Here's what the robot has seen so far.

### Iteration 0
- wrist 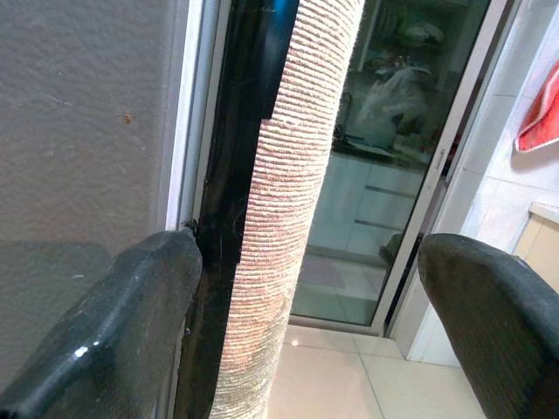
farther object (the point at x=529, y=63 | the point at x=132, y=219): The point at x=529, y=63.

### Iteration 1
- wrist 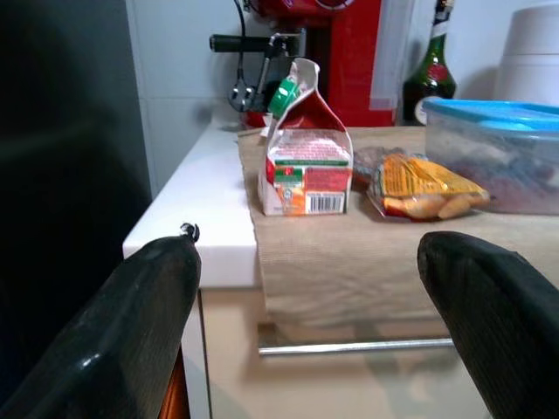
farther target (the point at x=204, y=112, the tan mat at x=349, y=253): The point at x=204, y=112.
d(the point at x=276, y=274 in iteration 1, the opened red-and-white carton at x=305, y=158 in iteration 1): 8.8cm.
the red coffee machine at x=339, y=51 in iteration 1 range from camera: 52.8cm.
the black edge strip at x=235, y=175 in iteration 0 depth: 8.7cm.
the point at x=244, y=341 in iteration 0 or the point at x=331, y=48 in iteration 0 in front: The point at x=331, y=48 in iteration 0.
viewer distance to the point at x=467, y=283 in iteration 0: 7.8cm.
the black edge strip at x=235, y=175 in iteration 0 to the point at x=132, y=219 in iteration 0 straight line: 3.7cm.
